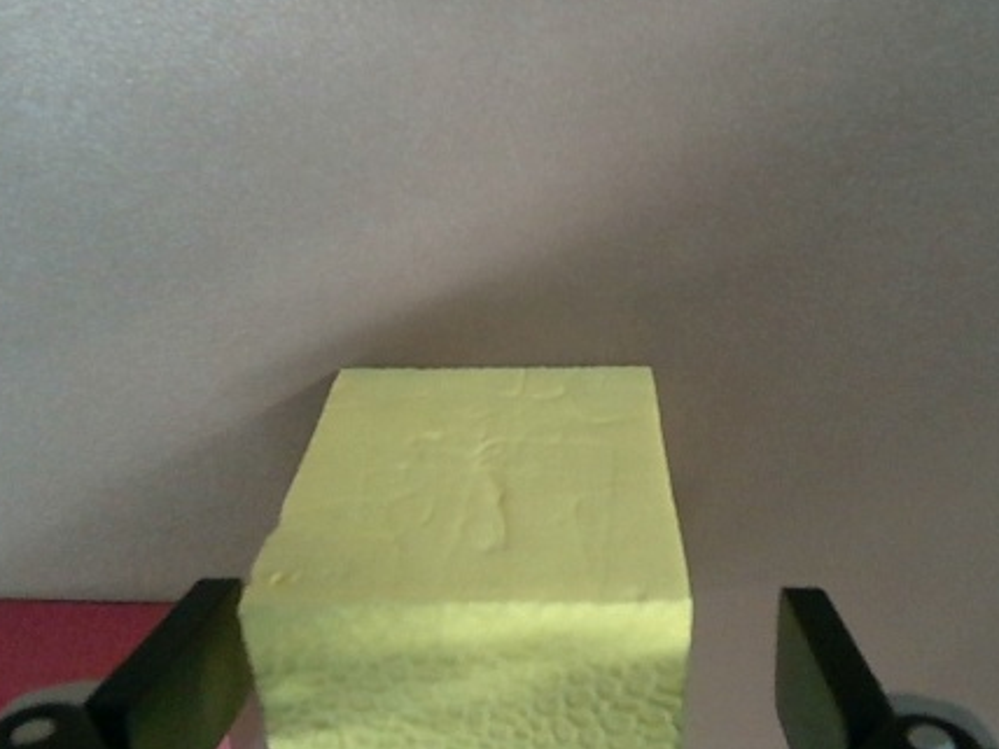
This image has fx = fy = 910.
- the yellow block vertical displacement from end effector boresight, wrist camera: up: 24 mm
